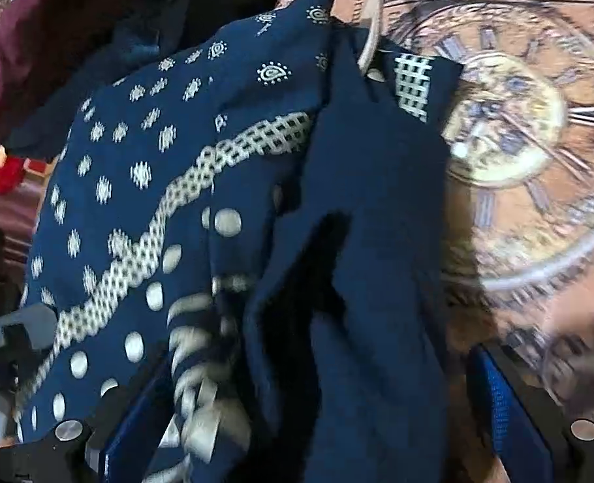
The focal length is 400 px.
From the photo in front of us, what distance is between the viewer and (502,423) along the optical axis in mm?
77

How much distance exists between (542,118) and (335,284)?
0.099 metres

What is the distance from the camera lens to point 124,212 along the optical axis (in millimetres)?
153

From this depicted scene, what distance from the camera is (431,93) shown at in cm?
13.6

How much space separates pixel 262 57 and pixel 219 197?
0.065 m

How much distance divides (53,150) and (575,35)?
0.402 meters

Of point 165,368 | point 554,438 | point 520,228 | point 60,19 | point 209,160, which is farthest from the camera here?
point 60,19

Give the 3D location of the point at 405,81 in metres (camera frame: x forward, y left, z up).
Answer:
(0.140, -0.040, 0.060)

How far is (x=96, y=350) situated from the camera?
136mm

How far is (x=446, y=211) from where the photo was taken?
13.4cm

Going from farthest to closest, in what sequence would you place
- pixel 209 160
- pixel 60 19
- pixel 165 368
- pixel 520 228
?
pixel 60 19 > pixel 209 160 > pixel 520 228 > pixel 165 368

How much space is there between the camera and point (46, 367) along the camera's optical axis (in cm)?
14.6

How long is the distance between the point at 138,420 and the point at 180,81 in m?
0.146

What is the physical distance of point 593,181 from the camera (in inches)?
4.19

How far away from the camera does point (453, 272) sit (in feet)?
0.417

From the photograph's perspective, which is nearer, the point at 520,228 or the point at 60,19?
the point at 520,228

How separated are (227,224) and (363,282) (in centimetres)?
4.4

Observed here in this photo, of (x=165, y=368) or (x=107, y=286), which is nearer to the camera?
(x=165, y=368)

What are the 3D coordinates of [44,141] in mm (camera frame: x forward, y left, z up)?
(303, 227, 89)

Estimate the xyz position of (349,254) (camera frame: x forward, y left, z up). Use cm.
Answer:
(10.2, -1.3, -0.3)

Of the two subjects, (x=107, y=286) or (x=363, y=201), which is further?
(x=107, y=286)

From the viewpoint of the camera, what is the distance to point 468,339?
4.63 inches

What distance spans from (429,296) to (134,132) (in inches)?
5.66
